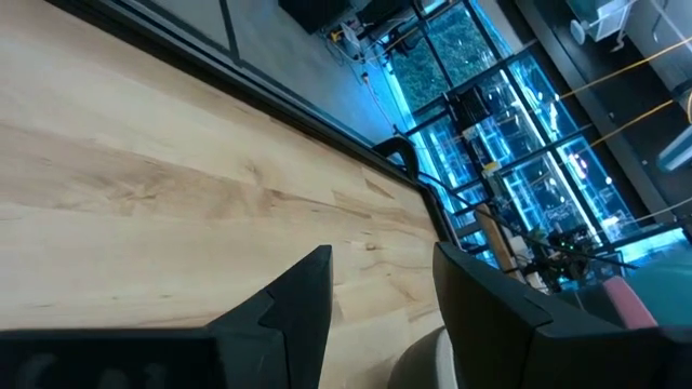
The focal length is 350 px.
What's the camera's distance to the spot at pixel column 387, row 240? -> approximately 513 millimetres
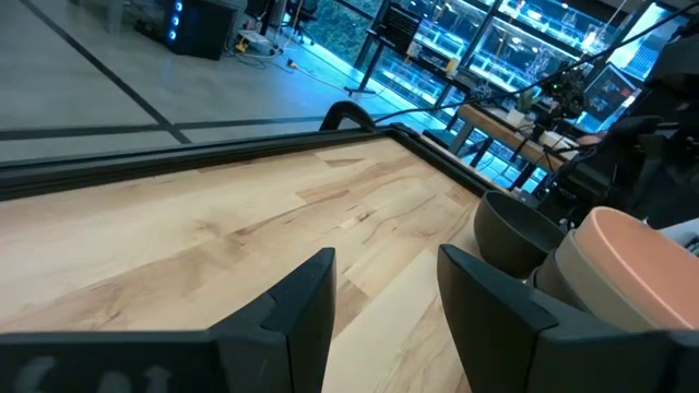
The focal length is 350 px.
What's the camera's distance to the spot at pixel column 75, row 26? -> approximately 2549 millimetres
